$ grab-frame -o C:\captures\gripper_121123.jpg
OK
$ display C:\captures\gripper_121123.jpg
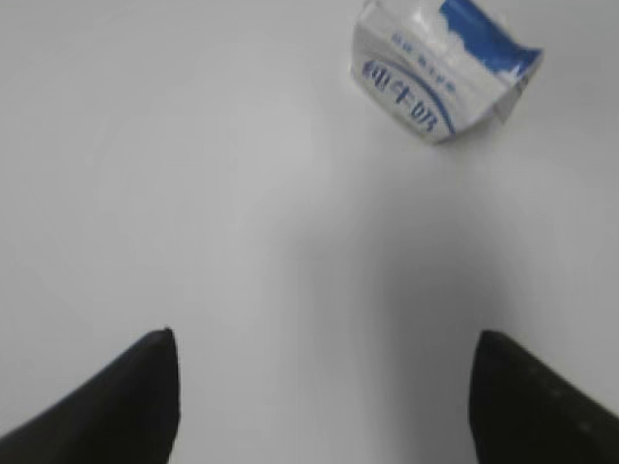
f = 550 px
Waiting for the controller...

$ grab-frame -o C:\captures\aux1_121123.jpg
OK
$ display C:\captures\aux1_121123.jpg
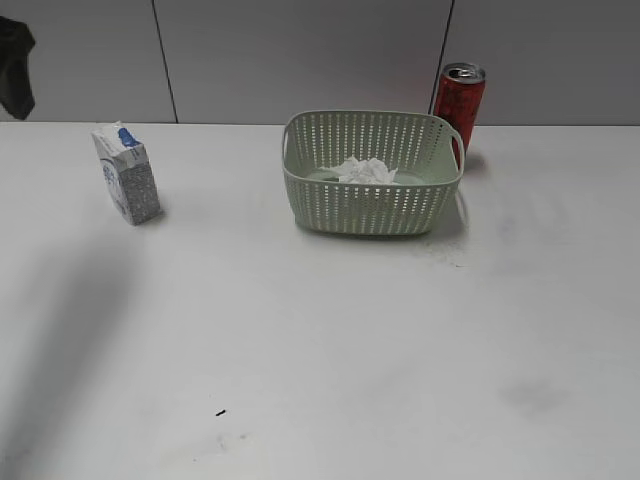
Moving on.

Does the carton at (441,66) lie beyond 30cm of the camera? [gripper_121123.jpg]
No.
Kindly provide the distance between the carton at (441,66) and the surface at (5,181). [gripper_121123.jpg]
Around 26.3cm.
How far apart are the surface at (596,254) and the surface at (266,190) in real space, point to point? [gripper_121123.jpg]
Around 18.6cm.
